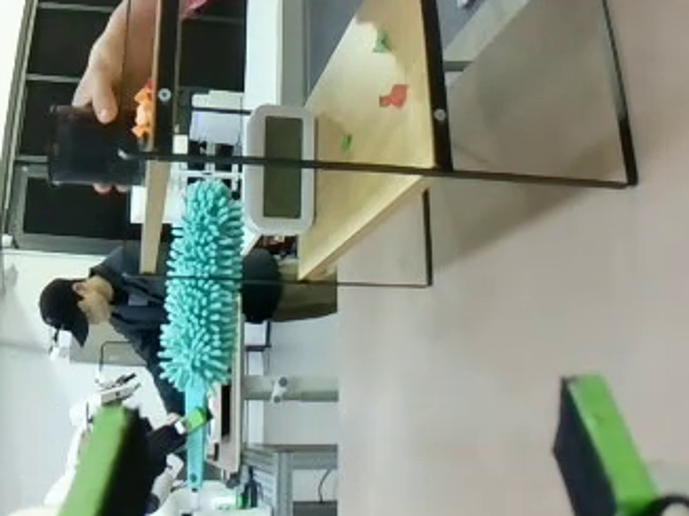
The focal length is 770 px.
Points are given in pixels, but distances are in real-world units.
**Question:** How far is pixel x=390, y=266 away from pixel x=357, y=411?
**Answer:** Roughly 27.2cm.

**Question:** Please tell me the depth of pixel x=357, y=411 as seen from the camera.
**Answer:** Estimated at 125.2cm.

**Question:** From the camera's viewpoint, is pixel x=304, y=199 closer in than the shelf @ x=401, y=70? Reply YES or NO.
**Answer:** NO

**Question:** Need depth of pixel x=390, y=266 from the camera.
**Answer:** It's about 113.4cm away.

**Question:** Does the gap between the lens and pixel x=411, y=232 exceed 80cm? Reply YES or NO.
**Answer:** YES

